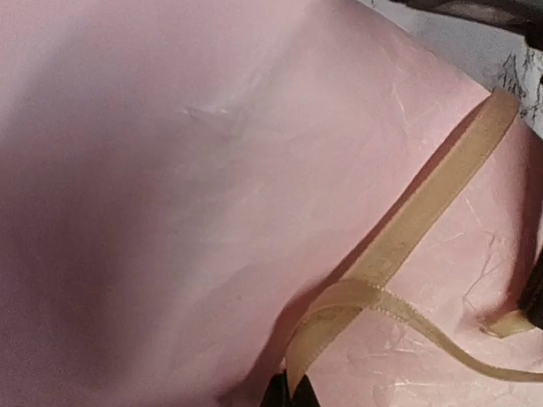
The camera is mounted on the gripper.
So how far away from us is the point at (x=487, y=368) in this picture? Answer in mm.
94

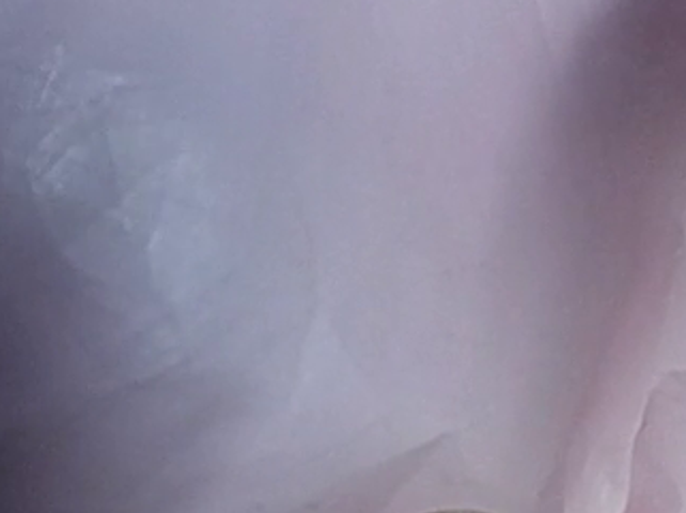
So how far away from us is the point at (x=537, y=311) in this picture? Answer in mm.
109

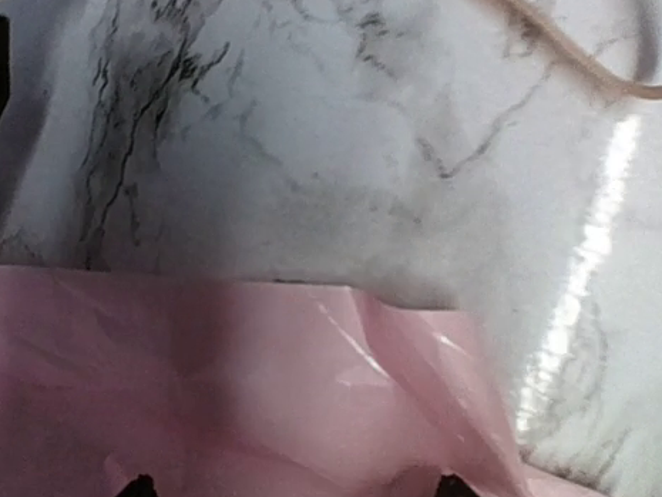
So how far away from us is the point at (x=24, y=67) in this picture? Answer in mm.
118

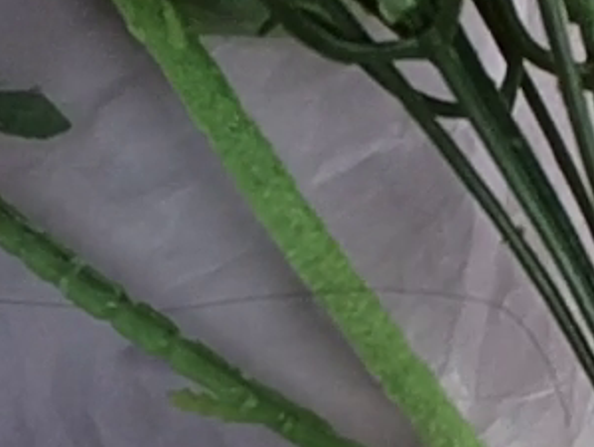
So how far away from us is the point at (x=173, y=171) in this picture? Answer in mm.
110

